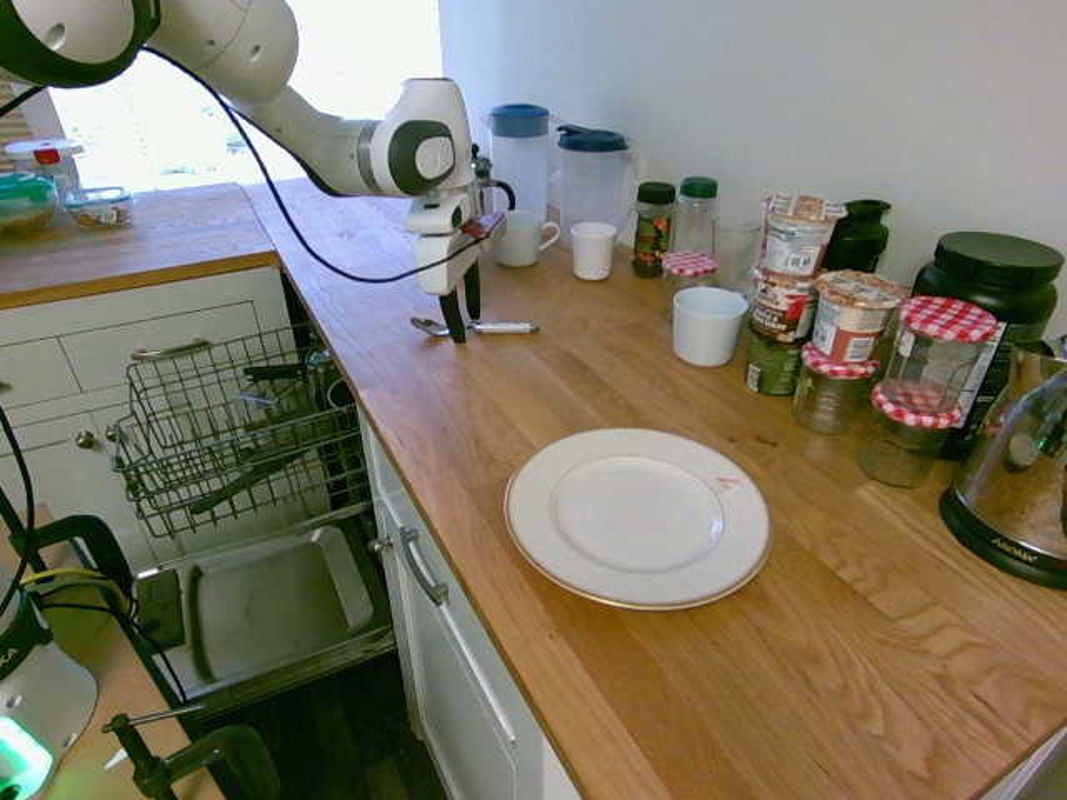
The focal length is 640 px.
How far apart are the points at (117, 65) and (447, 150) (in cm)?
39.6
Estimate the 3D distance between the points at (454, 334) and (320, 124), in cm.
32.0
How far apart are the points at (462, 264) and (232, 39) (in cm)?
41.2
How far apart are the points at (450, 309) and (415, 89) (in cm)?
28.1
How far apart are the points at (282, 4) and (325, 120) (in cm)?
21.8
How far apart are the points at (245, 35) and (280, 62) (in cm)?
3.9
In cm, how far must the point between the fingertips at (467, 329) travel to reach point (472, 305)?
4.6
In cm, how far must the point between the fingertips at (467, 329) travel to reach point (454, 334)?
5.2
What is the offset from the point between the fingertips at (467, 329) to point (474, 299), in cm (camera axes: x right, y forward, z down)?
0.9, 1.6, -4.9
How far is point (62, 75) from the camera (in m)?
0.404
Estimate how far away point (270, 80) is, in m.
0.570
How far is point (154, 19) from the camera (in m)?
0.456
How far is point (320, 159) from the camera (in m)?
0.768
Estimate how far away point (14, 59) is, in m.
0.389
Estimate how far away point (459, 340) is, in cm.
94.1
